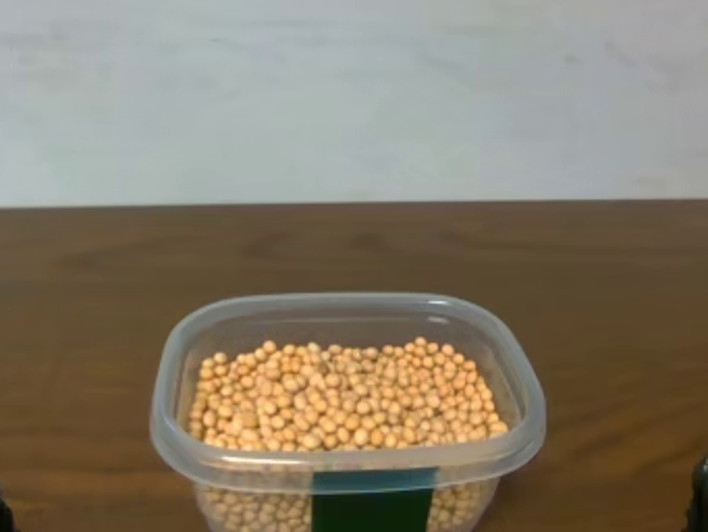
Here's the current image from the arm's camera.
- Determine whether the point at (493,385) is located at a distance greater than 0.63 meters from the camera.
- No
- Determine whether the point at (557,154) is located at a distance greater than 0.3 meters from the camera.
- Yes
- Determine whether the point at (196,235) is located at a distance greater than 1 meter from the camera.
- No
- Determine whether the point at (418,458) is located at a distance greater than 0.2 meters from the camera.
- Yes
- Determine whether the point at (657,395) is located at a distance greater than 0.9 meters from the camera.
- No
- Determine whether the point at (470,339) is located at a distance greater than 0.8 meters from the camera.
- No
